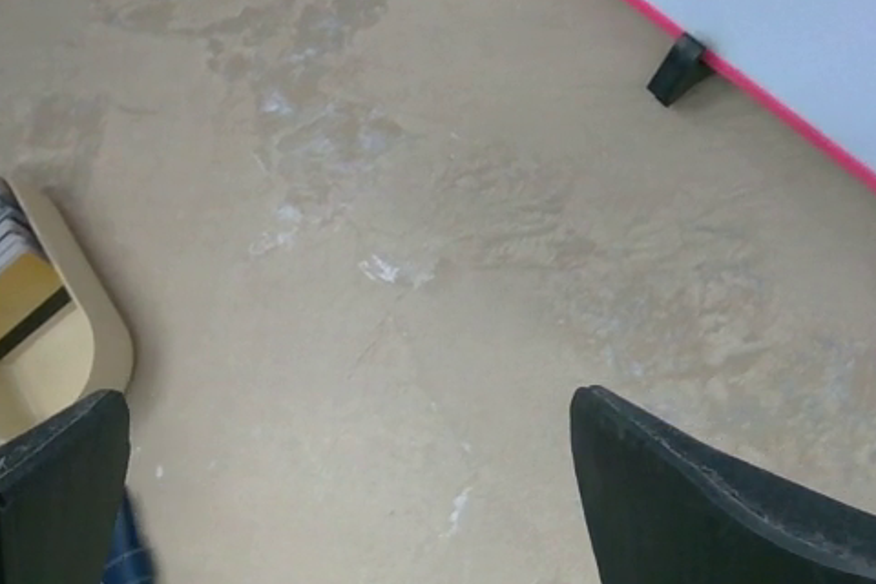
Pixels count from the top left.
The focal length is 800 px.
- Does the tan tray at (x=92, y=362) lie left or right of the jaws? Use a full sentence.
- In the photo, the tan tray at (x=92, y=362) is found to the left of the gripper.
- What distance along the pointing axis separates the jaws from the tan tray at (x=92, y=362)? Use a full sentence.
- The tan tray at (x=92, y=362) lies ahead of the gripper tips, along the gripper axis, by 190 millimetres.
